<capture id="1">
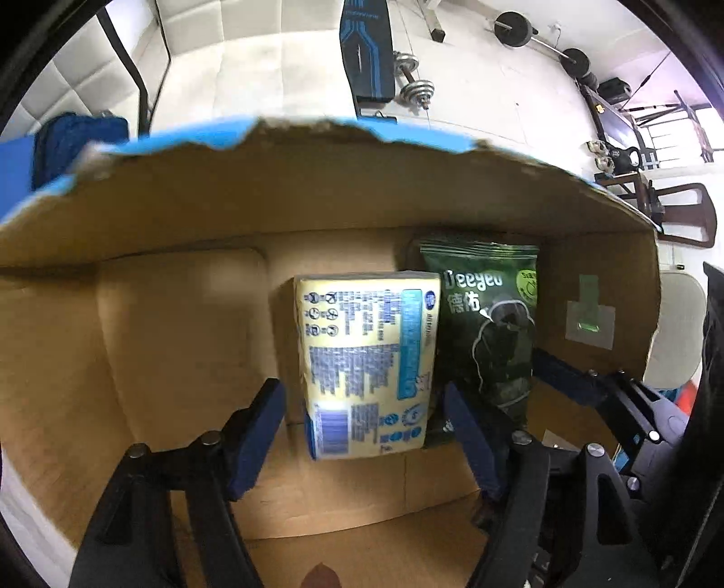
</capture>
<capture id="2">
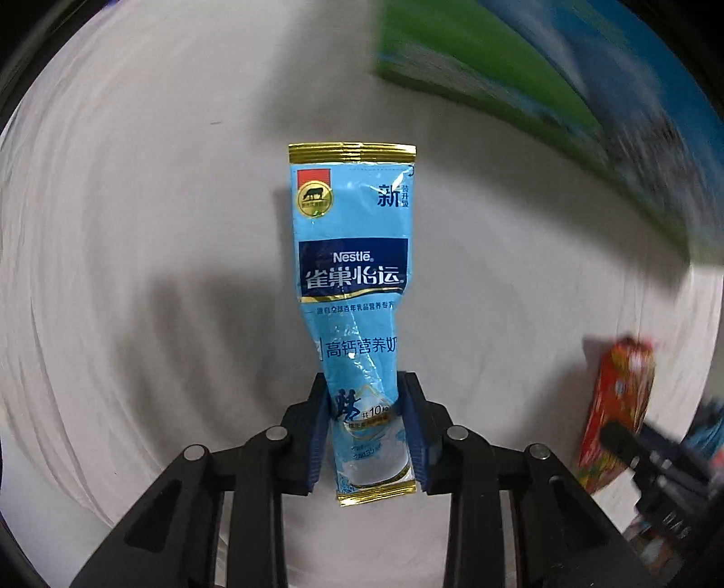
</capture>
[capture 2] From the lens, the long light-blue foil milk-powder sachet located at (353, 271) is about 4 inches away.
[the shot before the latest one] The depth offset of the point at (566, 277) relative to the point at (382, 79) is -23 inches.
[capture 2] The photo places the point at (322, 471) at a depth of 5 inches.
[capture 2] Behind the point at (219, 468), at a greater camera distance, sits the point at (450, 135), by 2 inches.
